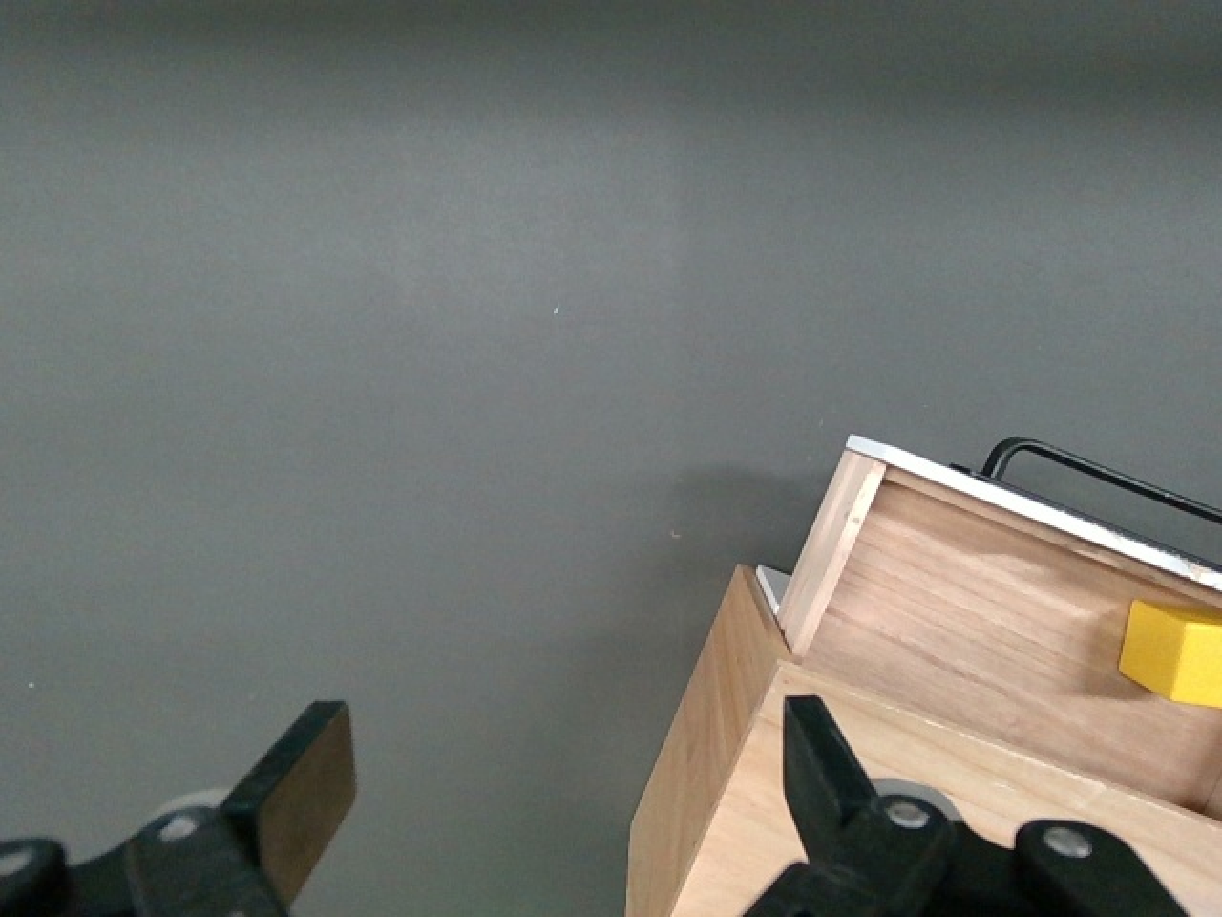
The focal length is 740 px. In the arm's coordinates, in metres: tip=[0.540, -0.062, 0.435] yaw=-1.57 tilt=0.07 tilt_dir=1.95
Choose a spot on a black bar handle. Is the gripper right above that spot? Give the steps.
Black bar handle: pixel (995, 467)
Going straight down, the gripper lands at: (641, 480)
Offset right in the picture ~ 0.217 m
Offset up in the picture ~ 0.026 m
Picture right, in the arm's axes = (cos(yaw), sin(yaw)) = (cos(-1.57), sin(-1.57)) = (0.001, -1.000)
Picture up, in the arm's axes = (-sin(yaw), cos(yaw)) = (1.000, 0.001)
Move = offset right * picture right + offset up * picture up = 0.217 * (0.001, -1.000) + 0.026 * (1.000, 0.001) = (0.026, -0.217) m
New position = tip + move = (0.540, -0.062) + (0.026, -0.217) = (0.566, -0.279) m
Distance to move = sqrt(0.026**2 + (-0.217)**2) = 0.219 m
Lined up (within 0.02 m)? 0.219 >= 0.02, so no
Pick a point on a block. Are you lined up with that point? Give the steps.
Block: pixel (1173, 644)
Going straight down, the gripper lands at: (641, 480)
Offset right in the picture ~ 0.324 m
Offset up in the picture ~ -0.084 m
Picture right, in the arm's axes = (cos(yaw), sin(yaw)) = (cos(-1.57), sin(-1.57)) = (0.001, -1.000)
Picture up, in the arm's axes = (-sin(yaw), cos(yaw)) = (1.000, 0.001)
Move = offset right * picture right + offset up * picture up = 0.324 * (0.001, -1.000) + (-0.084) * (1.000, 0.001) = (-0.084, -0.324) m
New position = tip + move = (0.540, -0.062) + (-0.084, -0.324) = (0.456, -0.386) m
Distance to move = sqrt((-0.084)**2 + (-0.324)**2) = 0.335 m
Lined up (within 0.02 m)? 0.335 >= 0.02, so no
